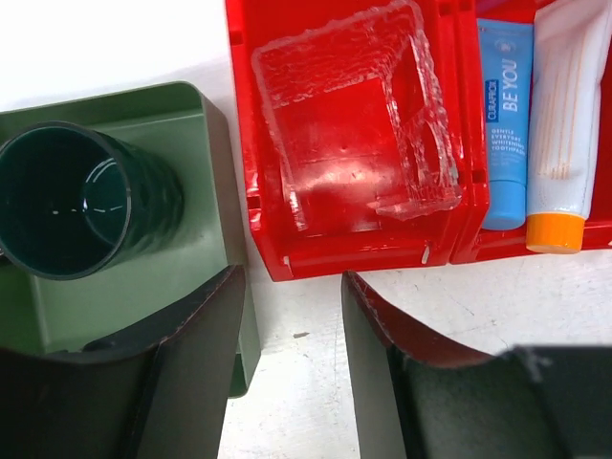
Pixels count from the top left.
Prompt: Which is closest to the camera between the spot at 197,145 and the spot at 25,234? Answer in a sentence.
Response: It looks like the spot at 25,234 is nearer.

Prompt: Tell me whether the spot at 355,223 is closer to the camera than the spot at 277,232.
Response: No

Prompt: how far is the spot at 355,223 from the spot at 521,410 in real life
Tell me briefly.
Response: Close to 9.8 inches.

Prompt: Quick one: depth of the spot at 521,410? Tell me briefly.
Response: About 1.2 inches.

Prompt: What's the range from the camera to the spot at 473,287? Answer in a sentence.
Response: I'd say 11.0 inches.

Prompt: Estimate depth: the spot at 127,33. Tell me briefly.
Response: About 11.2 inches.

